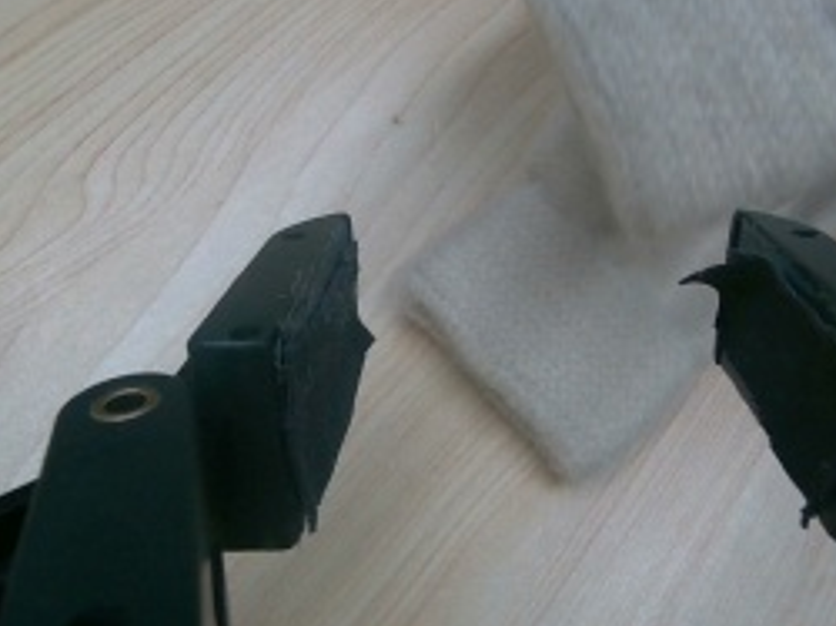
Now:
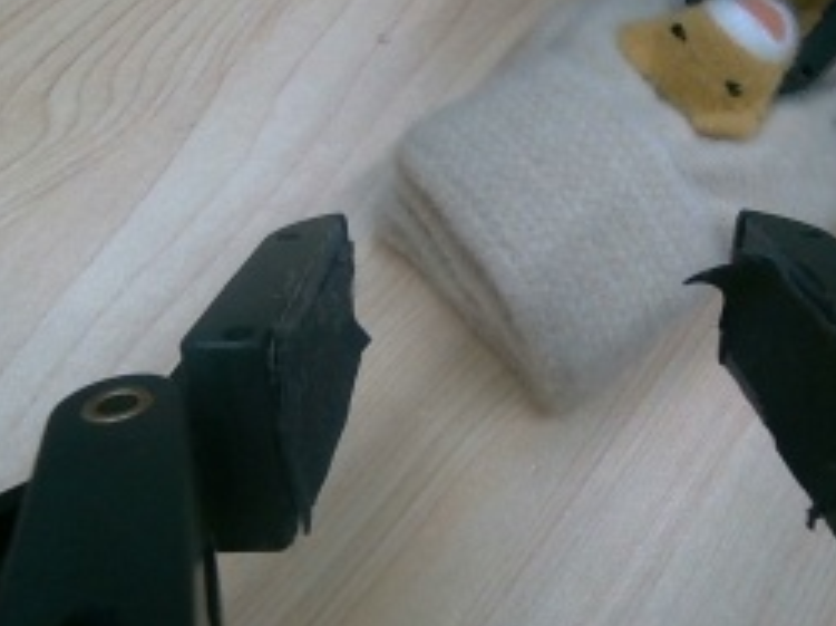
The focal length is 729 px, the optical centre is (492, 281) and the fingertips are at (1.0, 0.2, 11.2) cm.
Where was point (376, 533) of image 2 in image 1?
[394, 595]
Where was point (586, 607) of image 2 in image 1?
out of view
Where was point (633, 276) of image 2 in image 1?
[638, 353]
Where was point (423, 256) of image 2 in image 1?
[443, 332]
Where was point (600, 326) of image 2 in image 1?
[607, 399]
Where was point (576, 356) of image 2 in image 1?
[584, 426]
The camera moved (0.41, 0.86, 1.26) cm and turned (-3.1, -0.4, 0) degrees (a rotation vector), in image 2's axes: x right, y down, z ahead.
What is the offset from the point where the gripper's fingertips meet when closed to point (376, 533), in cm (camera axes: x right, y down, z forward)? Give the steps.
Match in image 1: (394, 595)
Lens distortion: small
Without the rotation = (394, 595) rotated by (3.1, 0.4, 0) degrees = (401, 549)
Disparity in x = 401 - 376 = 25 px
Pixels from centre = 401 - 492 = -91 px
Depth = (focal length * move right - pixels from centre * move ahead) / disparity = (729 * 0.41 - (-91) * 1.26) / 25 = (298.89 - (-114.66)) / 25 = 413.55 / 25 = 16.5 cm
Right of the camera = (x - centre x) * depth / focal length = (376 - 492) * 16.5 / 729 = -2.6 cm
Down from the camera = (y - centre y) * depth / focal length = (533 - 281) * 16.5 / 729 = 5.7 cm
Offset = (right, down, depth) - fingertips = (-2.6, 5.7, 16.5) - (1.0, 0.2, 11.2) = (-3.6, 5.5, 5.3) cm
Would closing now pinch that exact spot? no
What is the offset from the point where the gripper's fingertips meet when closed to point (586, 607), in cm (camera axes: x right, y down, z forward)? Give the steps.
Match in image 1: out of view, so can't triangulate
Depth ≈ 17.0 cm
Right of the camera = (x - centre x) * depth / focal length = (586 - 492) * 17.0 / 729 = 2.2 cm
Down from the camera = (y - centre y) * depth / focal length = (607 - 281) * 17.0 / 729 = 7.6 cm
Offset = (right, down, depth) - fingertips = (2.2, 7.6, 17.0) - (1.0, 0.2, 11.2) = (1.2, 7.4, 5.8) cm
Would closing now pinch that exact spot? no
